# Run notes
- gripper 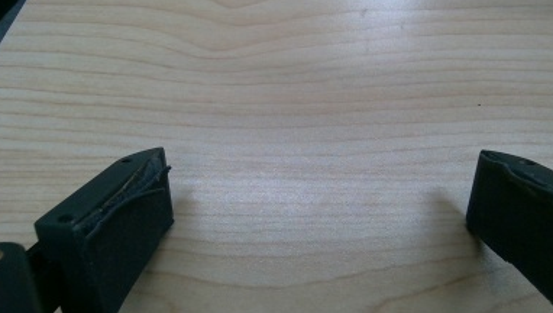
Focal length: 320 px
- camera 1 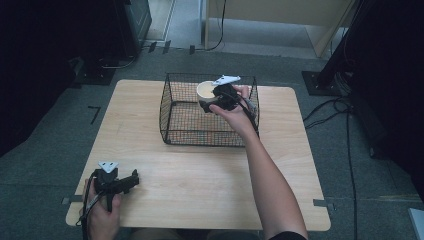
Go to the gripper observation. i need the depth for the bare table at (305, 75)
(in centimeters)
12 cm.
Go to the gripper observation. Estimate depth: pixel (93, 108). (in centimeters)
12 cm.
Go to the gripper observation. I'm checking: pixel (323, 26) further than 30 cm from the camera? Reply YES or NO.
NO.
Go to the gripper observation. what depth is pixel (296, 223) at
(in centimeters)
10 cm.
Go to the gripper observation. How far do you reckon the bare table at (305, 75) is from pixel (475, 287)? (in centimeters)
9 cm.
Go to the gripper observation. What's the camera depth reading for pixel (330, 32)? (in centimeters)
13 cm.
